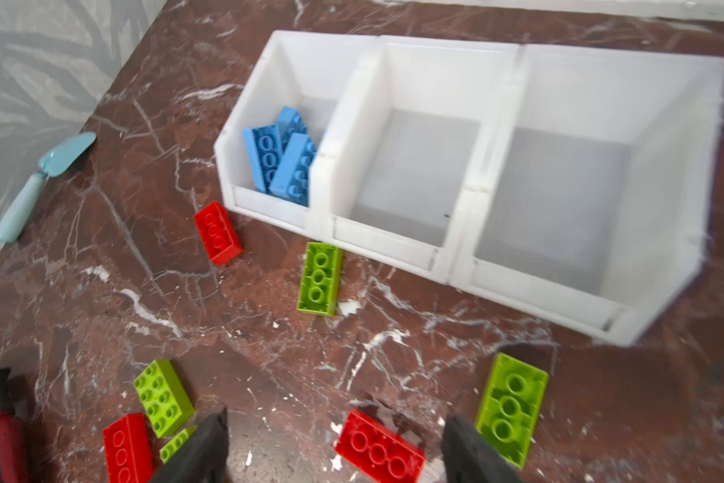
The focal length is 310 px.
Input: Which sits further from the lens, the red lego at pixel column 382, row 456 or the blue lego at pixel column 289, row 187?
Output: The blue lego.
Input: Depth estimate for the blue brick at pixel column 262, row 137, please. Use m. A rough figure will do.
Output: 0.31m.
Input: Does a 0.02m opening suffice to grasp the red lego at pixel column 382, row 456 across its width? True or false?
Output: False.
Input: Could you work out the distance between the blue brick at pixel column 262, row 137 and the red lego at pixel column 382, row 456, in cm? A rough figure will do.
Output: 29cm.
